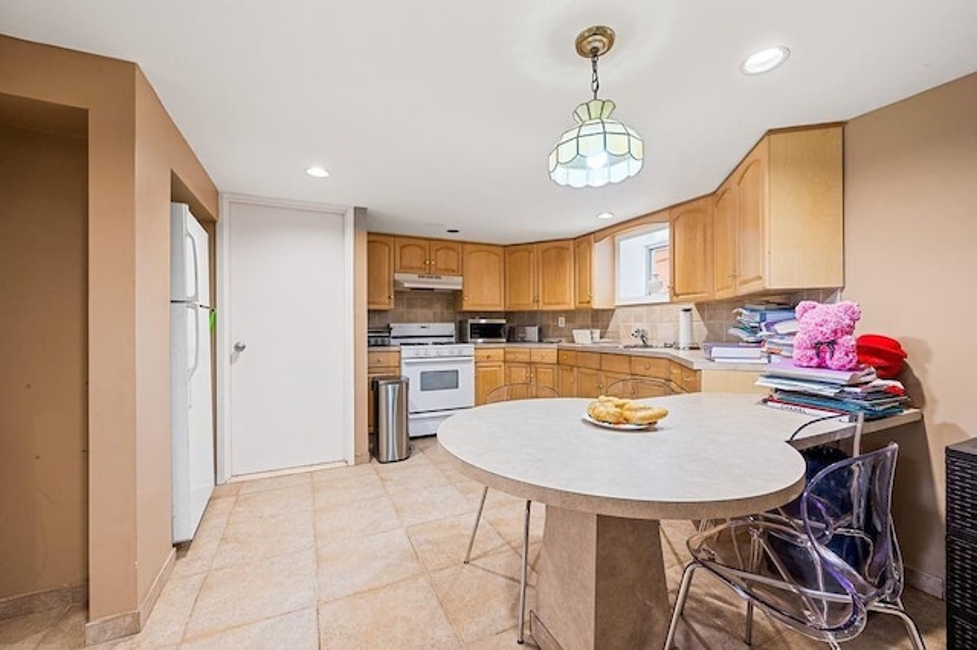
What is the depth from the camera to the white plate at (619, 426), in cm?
124.5
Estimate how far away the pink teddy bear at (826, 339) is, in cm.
158.1
